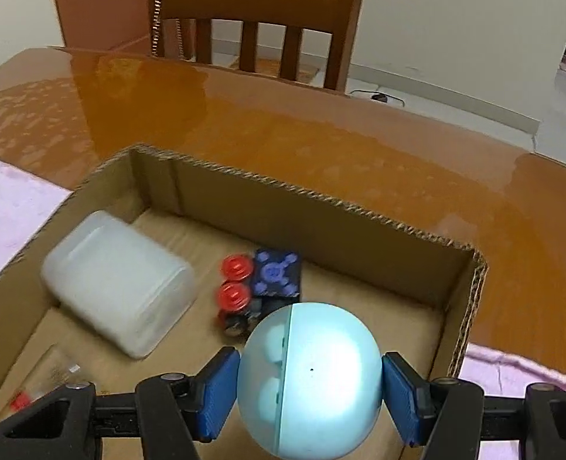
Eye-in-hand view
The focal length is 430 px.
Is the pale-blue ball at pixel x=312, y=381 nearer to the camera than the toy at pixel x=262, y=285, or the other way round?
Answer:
The pale-blue ball.
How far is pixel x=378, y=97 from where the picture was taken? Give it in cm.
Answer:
Approximately 187.7 centimetres.
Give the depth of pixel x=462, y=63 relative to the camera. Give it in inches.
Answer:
Approximately 67.6 inches.
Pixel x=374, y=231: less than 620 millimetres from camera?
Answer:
Yes.
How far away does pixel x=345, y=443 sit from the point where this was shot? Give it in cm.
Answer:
Approximately 11.6 centimetres.
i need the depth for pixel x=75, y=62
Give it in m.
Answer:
Approximately 0.554 metres.
